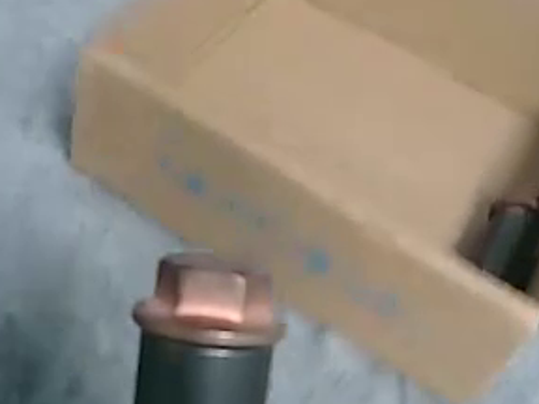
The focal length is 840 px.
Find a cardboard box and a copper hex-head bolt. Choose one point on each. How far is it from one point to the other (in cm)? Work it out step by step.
Cardboard box: pixel (322, 101), depth ~ 32.9 cm
Copper hex-head bolt: pixel (210, 302), depth ~ 11.3 cm
Gap in the image plane ~ 8.5 cm
Depth gap = 32.9 - 11.3 = 21.6 cm
Straight-line distance = sqrt(gap in the image plane**2 + depth gap**2) = sqrt(8.5**2 + 21.6**2) = 23.2 cm
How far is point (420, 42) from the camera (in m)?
0.349
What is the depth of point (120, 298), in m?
0.259
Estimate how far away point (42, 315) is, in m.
0.249
